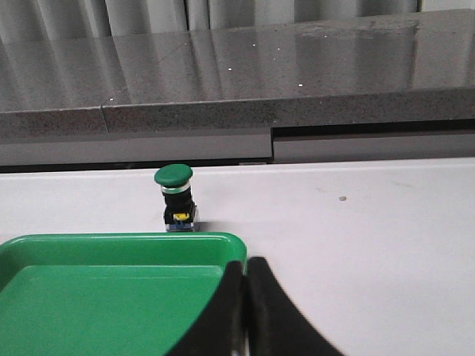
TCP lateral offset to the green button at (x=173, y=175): left 0.073 m
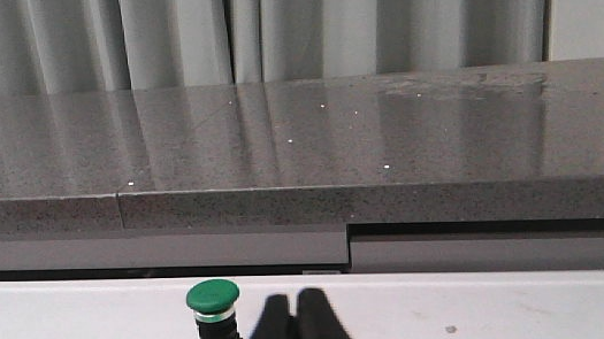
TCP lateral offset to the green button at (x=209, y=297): left 0.062 m
